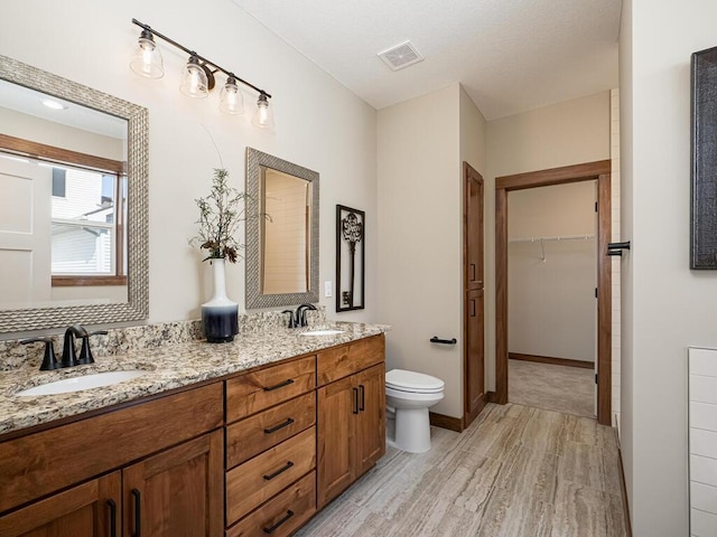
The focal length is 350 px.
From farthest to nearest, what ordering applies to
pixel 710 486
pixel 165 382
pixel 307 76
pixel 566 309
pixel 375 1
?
pixel 566 309
pixel 307 76
pixel 375 1
pixel 710 486
pixel 165 382

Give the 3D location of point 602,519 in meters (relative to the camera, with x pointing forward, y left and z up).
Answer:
(1.77, -1.22, -1.26)

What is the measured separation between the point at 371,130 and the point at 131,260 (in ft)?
7.68

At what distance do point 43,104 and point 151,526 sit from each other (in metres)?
1.50

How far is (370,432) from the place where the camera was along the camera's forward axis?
2.09m

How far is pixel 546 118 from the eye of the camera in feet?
10.7

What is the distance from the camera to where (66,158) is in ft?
4.50

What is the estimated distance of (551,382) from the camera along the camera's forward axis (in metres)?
4.06

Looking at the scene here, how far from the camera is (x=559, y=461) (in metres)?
2.35

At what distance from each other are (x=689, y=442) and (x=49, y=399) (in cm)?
213

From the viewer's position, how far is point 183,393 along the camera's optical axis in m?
1.15

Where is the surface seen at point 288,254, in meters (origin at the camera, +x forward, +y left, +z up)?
(2.29, 0.46, 0.09)

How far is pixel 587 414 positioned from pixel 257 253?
3.13 m

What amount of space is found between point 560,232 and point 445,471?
12.5ft

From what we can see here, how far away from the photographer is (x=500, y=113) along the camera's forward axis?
343 centimetres

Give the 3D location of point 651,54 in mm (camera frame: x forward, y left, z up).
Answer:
(1432, -1189, 871)

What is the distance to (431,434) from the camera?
109 inches

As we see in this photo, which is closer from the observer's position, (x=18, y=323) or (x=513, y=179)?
(x=18, y=323)

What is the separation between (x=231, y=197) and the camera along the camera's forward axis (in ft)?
6.37

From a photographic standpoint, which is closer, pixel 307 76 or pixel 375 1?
pixel 375 1

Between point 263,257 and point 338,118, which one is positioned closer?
point 263,257

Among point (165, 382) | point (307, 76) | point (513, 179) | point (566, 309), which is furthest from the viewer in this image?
point (566, 309)

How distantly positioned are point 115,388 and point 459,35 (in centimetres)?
259
